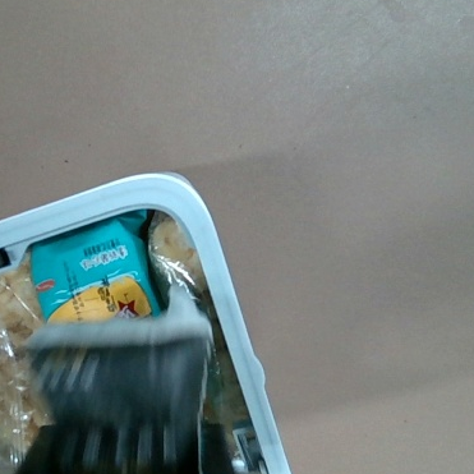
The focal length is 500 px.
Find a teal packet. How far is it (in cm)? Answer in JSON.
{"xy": [91, 281], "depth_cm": 18.3}
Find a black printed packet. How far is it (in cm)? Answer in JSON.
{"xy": [124, 383], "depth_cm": 14.9}
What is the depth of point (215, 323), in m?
0.192
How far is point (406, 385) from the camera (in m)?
0.292
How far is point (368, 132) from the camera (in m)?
0.260
